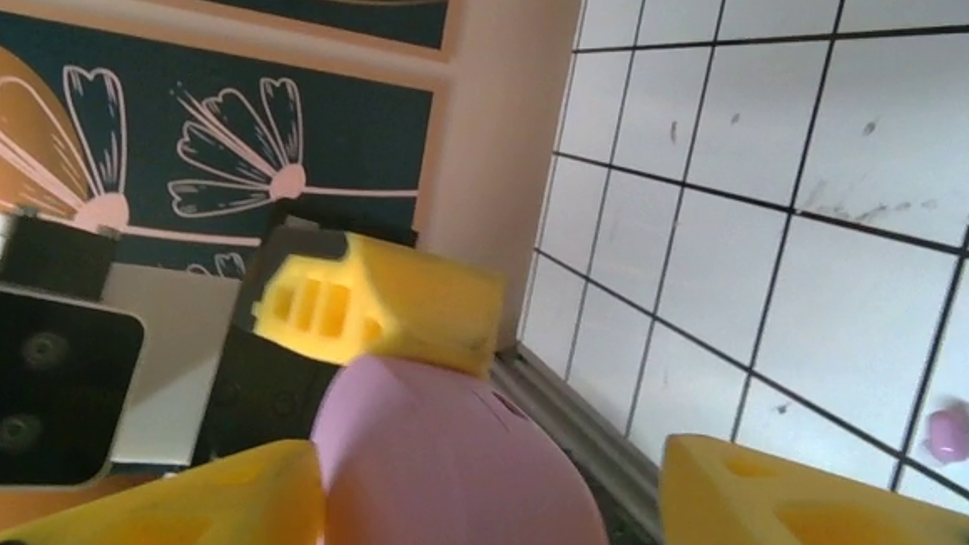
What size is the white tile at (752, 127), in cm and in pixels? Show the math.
Physical size ~ 9.3 cm
Edges: (738, 192), (772, 45)
Apparent size = sqrt((772 - 738)**2 + (192 - 45)**2) = 151 px
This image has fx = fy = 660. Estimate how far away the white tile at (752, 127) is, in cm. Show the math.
Distance = focal length * physical size / apparent size = 660 * 9.3 / 151 = 40.6 cm
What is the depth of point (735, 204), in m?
0.425
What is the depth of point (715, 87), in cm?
45.3
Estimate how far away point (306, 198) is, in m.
0.667
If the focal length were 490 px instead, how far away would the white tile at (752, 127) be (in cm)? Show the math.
Distance = focal length * physical size / apparent size = 490 * 9.3 / 151 = 30.2 cm
